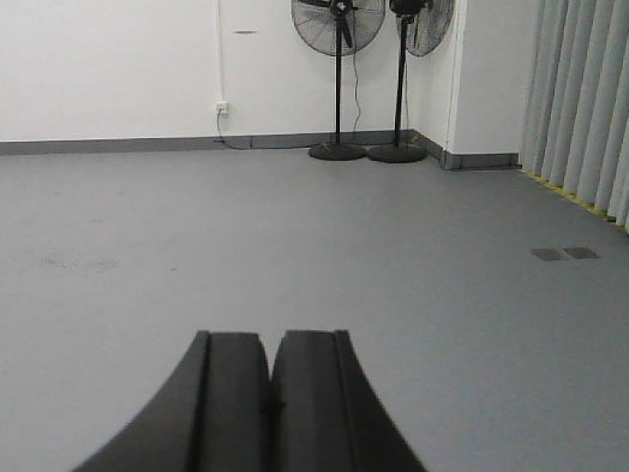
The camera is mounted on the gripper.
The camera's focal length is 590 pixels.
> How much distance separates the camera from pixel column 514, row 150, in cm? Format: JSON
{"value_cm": 359.7}
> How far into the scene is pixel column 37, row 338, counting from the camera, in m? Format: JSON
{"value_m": 1.795}
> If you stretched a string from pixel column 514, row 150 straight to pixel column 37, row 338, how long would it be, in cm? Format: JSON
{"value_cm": 283.2}
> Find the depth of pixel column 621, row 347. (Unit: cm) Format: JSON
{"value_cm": 181.2}
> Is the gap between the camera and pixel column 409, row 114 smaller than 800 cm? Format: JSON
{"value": true}
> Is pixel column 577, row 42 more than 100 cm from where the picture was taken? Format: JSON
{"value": true}
